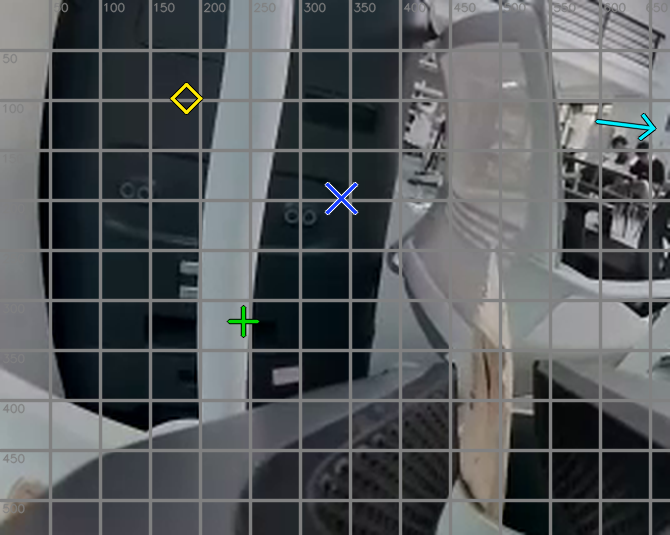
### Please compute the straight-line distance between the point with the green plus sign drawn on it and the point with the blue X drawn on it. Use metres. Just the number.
0.486

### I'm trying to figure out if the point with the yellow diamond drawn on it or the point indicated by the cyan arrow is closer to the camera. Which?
point with the yellow diamond drawn on it

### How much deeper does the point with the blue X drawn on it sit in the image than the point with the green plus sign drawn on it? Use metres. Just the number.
0.471

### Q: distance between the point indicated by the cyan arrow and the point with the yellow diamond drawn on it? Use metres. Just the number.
6.595

